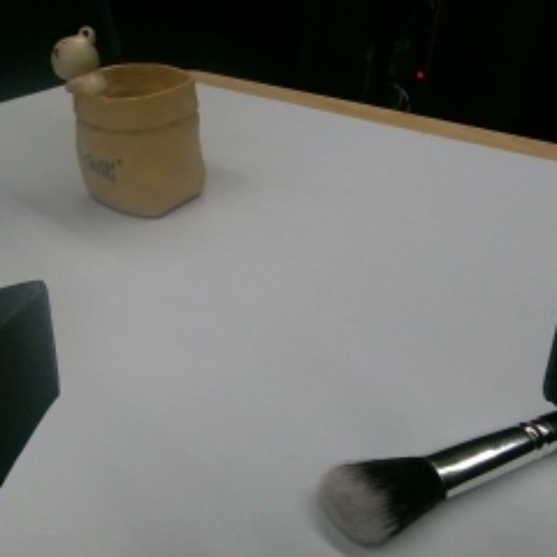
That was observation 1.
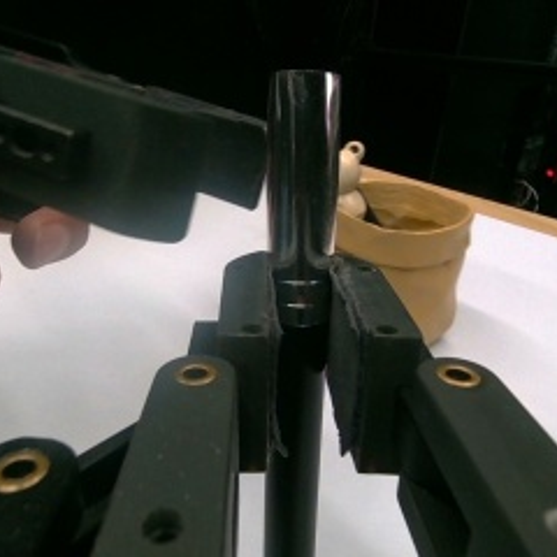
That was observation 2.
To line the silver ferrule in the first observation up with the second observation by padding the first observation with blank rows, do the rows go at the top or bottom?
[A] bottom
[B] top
[A] bottom
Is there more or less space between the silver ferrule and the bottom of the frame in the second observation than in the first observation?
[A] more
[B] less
[A] more
